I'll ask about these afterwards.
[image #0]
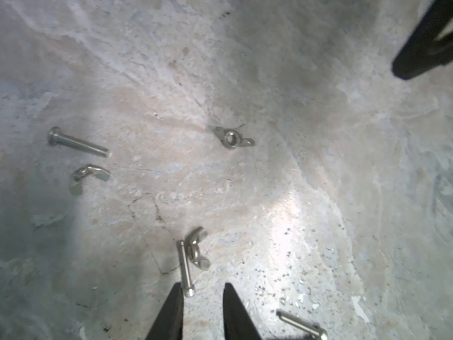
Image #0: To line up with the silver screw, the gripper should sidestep left.
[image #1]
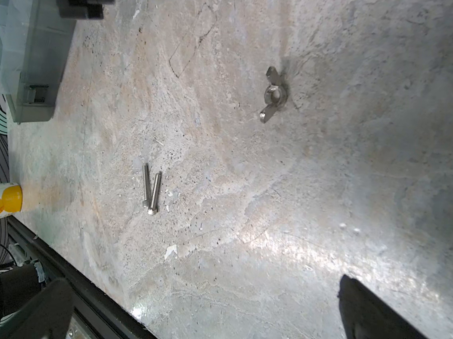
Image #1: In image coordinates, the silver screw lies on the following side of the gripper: left.
